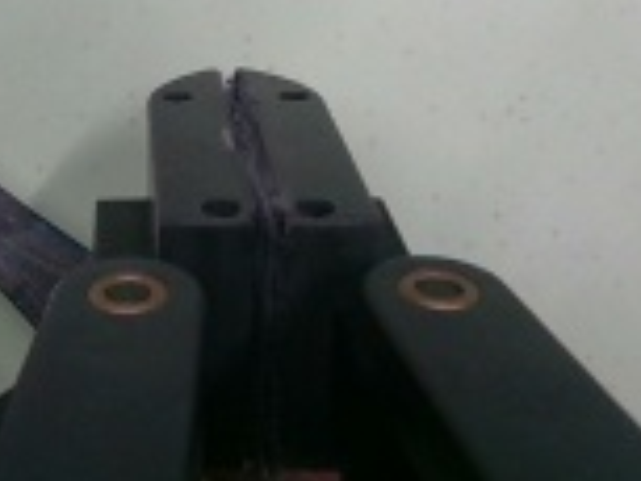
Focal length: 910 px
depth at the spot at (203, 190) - 8.3 cm
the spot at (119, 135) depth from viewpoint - 9.9 cm
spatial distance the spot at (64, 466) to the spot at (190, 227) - 2.8 cm
